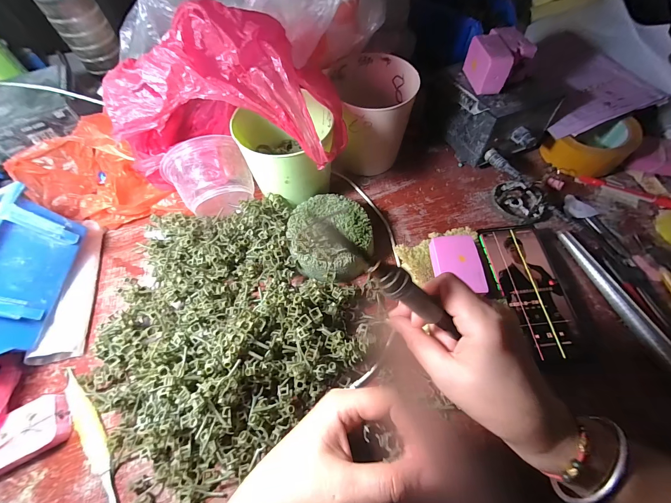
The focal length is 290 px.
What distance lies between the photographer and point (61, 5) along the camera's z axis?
1.561 feet

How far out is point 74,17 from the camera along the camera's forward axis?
49.5cm

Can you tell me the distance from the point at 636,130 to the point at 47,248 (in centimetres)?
74.5

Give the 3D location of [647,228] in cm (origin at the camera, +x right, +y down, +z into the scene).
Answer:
(41.1, -3.0, 38.2)

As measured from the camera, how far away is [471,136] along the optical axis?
40.6 centimetres

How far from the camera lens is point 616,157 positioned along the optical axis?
407 millimetres

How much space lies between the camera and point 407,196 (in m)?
0.419

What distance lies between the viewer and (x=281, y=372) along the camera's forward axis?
11.09 inches

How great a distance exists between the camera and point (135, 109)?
268 millimetres

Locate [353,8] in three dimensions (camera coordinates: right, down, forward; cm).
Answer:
(1.9, -26.1, 31.0)

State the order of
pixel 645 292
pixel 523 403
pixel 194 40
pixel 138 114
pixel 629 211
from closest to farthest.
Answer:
pixel 523 403
pixel 194 40
pixel 138 114
pixel 645 292
pixel 629 211

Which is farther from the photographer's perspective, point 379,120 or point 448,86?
point 448,86

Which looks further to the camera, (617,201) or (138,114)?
(617,201)

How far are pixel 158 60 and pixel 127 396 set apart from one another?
30.6 cm

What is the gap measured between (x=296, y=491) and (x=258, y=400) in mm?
106

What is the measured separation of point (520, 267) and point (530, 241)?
0.039 metres

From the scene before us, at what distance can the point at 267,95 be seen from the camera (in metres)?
0.264

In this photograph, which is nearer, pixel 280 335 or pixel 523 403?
pixel 523 403

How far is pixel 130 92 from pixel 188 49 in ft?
0.251

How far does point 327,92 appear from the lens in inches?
13.25

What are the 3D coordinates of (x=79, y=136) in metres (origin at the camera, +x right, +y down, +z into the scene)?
(-0.350, -0.158, 0.396)

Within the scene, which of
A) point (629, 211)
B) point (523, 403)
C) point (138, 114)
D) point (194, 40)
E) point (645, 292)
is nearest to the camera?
point (523, 403)

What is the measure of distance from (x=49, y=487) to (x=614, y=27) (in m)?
0.915
